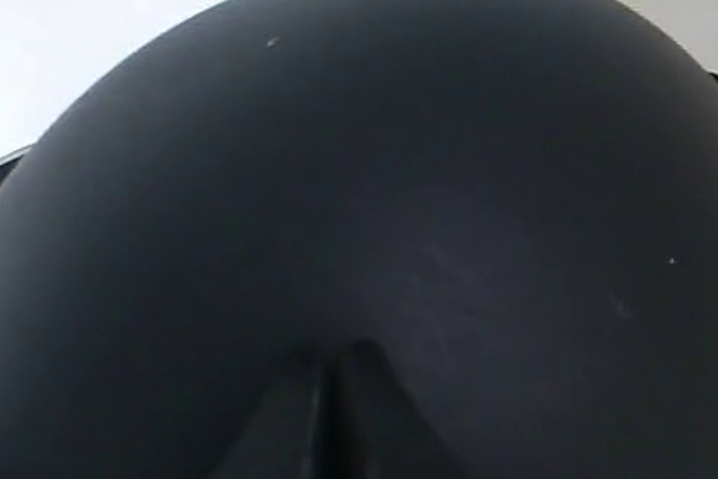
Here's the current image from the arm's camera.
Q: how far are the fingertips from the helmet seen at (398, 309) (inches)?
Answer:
0.9 inches
